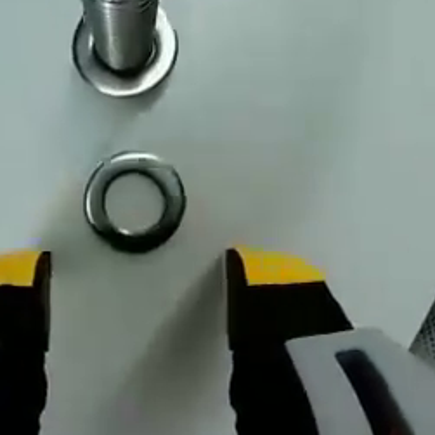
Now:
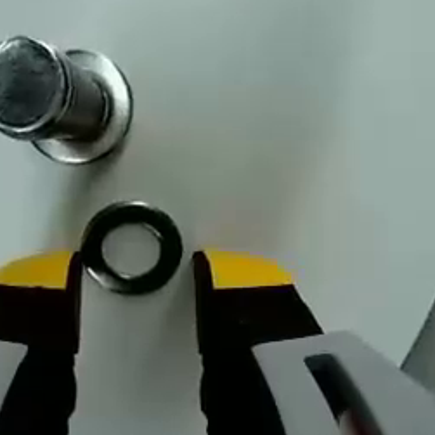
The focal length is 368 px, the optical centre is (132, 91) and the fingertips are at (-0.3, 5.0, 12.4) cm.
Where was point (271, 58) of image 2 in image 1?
[298, 54]
